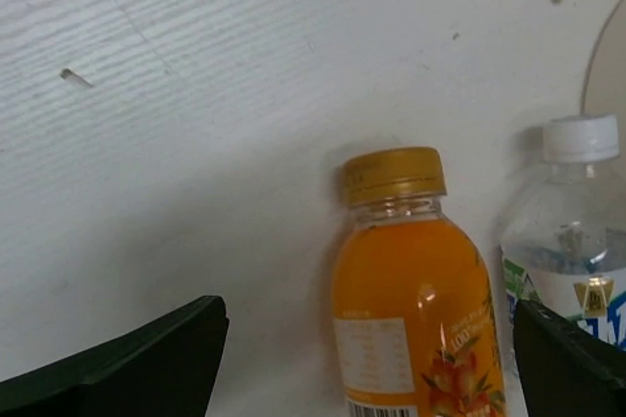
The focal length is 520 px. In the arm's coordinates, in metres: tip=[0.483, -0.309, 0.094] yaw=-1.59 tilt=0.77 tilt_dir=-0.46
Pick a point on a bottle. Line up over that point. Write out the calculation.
Bottle: at (414, 313)
Going straight down, the gripper lands at: (301, 255)
Gap right in the image ≈ 0.025 m
Gap up in the image ≈ -0.011 m
Image right, in the arm's axes = (cos(yaw), sin(yaw)) = (cos(-1.59), sin(-1.59)) = (-0.019, -1.000)
Image up, in the arm's axes = (-sin(yaw), cos(yaw)) = (1.000, -0.019)
Move = gap right * image right + gap up * image up = 0.025 * (-0.019, -1.000) + (-0.011) * (1.000, -0.019) = (-0.011, -0.025) m
Goal = tip + move = (0.483, -0.309) + (-0.011, -0.025) = (0.472, -0.334) m
Distance to move = sqrt((-0.011)^2 + (-0.025)^2) = 0.027 m
Lined up before the move (within 0.02 m)? 0.027 >= 0.02, so no
